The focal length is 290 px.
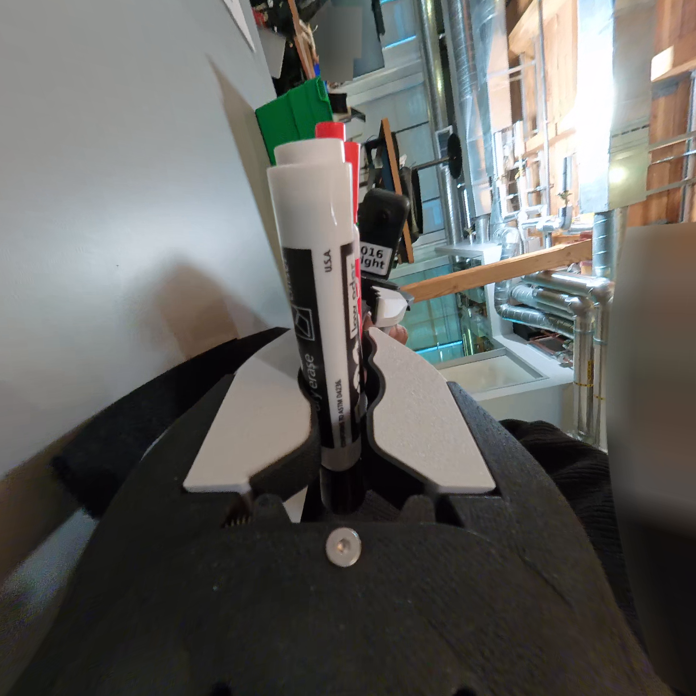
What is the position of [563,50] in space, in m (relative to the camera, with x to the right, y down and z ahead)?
(2.268, -3.130, 3.072)

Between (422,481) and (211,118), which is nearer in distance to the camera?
(422,481)

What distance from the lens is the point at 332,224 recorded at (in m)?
0.065

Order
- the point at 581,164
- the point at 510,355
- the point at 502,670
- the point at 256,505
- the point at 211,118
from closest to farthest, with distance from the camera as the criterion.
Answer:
the point at 502,670, the point at 256,505, the point at 211,118, the point at 581,164, the point at 510,355

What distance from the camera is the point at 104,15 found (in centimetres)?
15.3

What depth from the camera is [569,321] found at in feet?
9.864

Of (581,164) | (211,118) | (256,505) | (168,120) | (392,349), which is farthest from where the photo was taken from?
(581,164)

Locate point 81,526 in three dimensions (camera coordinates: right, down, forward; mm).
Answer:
(-81, 55, 89)

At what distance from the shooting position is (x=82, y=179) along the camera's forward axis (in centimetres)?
11.8

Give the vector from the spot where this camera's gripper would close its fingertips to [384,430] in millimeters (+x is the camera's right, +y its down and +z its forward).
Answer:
(11, 30, -68)

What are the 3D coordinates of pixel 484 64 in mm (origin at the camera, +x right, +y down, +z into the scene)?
(1716, -3557, 3662)

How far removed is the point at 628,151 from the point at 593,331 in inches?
51.10

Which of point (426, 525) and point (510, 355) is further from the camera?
point (510, 355)

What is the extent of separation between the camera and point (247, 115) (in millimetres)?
372

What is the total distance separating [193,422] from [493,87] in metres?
5.283

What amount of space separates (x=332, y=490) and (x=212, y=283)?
155mm

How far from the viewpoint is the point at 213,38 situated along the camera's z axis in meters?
0.310

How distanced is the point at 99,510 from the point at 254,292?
0.638 ft

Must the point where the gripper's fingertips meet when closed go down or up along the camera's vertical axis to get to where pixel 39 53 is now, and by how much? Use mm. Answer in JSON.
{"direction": "up", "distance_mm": 104}

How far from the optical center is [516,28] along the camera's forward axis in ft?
11.140

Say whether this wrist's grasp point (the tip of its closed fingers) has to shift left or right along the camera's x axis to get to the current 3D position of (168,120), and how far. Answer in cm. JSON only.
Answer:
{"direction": "left", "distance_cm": 11.5}

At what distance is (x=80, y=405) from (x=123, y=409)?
0.013 metres

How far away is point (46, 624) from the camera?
0.076 meters

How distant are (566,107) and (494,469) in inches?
184.02

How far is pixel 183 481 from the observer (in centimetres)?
6.4

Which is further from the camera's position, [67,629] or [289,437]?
[289,437]

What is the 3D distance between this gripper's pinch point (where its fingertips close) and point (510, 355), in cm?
434.4
